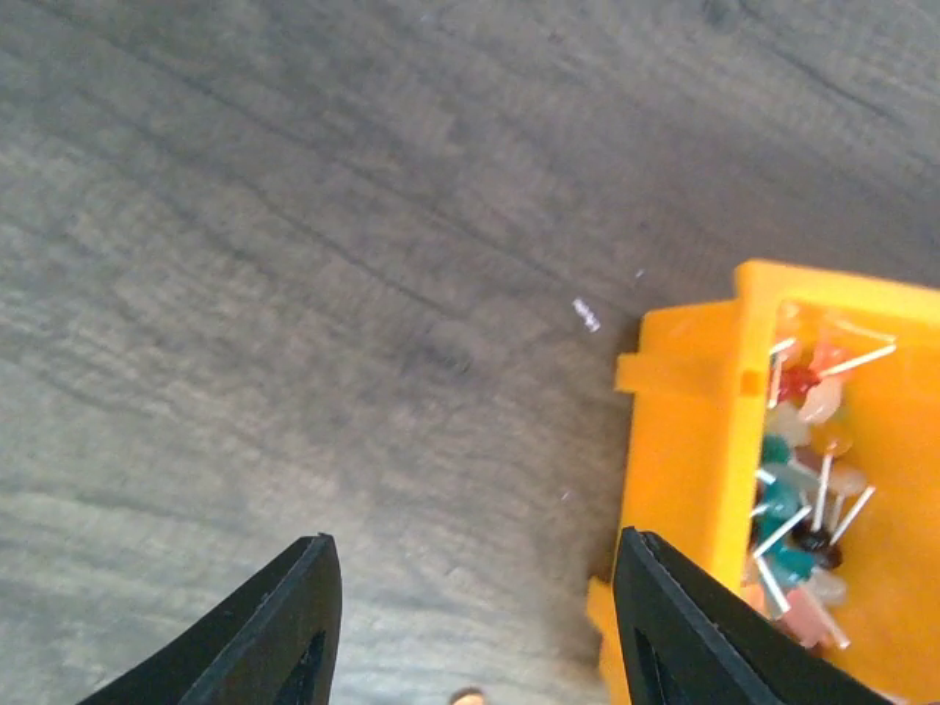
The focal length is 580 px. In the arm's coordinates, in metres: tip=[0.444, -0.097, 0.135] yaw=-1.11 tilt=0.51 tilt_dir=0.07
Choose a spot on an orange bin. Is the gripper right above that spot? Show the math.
Orange bin: at (696, 375)
Spot straight below the gripper: (411, 461)
Error right in the picture: about 0.083 m
Error up in the picture: about 0.032 m
Picture right, in the arm's axes = (cos(yaw), sin(yaw)) = (cos(-1.11), sin(-1.11)) = (0.445, -0.896)
Picture up, in the arm's axes = (-sin(yaw), cos(yaw)) = (0.896, 0.445)
Move = error right * picture right + error up * picture up = 0.083 * (0.445, -0.896) + 0.032 * (0.896, 0.445) = (0.066, -0.060) m
New position = tip + move = (0.444, -0.097) + (0.066, -0.060) = (0.510, -0.157) m
Distance to move = sqrt(0.066^2 + (-0.060)^2) = 0.089 m
Lined up (within 0.02 m)? 0.089 >= 0.02, so no
